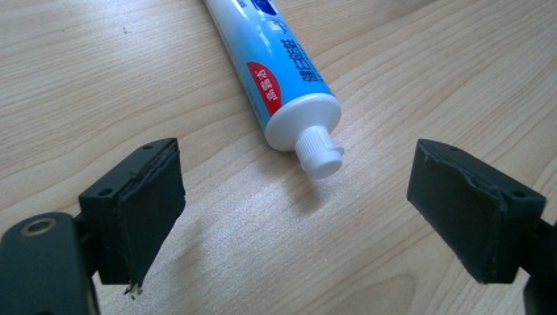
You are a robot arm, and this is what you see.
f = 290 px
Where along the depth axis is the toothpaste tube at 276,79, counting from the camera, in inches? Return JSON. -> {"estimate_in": 5.0}
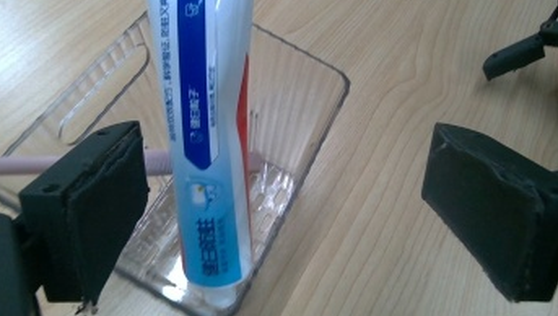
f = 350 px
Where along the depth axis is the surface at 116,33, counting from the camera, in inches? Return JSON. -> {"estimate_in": 11.4}
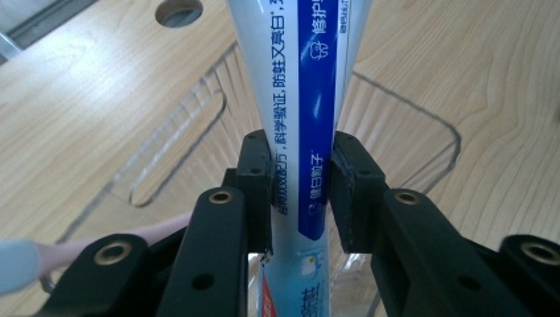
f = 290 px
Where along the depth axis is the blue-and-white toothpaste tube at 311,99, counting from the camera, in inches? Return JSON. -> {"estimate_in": 3.4}
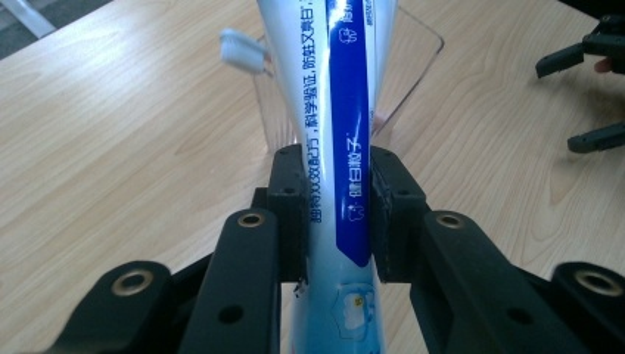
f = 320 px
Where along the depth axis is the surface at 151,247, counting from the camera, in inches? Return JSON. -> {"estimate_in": 9.9}
